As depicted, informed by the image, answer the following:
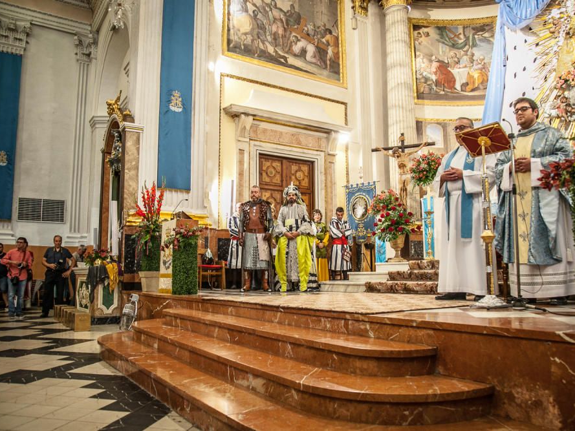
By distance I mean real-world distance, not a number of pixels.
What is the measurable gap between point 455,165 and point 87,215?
1197 centimetres

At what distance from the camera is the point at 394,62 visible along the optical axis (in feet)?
44.1

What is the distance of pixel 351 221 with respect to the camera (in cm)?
1109

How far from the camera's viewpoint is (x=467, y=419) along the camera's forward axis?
2.16 m

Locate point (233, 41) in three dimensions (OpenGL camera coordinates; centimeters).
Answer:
(-136, 436, -1138)

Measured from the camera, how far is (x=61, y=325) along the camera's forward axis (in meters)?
7.74

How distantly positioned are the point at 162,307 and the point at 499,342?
4970mm

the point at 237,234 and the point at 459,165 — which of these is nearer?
the point at 459,165

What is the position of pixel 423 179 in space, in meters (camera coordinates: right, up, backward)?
(2.28, 0.59, -7.55)

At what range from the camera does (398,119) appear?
13016 millimetres

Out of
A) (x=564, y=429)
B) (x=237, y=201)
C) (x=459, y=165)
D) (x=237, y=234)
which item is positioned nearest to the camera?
(x=564, y=429)

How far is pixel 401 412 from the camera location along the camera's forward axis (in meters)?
2.13

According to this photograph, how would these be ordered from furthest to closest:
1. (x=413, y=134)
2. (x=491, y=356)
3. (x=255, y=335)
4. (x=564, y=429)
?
(x=413, y=134), (x=255, y=335), (x=491, y=356), (x=564, y=429)

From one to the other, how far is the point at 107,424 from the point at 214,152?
8.43 meters

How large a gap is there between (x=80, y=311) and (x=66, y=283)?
13.8 ft

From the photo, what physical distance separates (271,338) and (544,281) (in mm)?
2379

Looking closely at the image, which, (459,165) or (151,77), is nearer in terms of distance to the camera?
(459,165)

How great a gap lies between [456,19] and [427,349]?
1514cm

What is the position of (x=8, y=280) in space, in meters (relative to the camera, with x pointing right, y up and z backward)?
(-5.43, -1.26, -8.89)

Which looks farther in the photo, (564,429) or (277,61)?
(277,61)

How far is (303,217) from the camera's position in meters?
7.28

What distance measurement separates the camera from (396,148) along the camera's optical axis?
1041cm

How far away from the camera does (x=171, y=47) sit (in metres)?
10.3
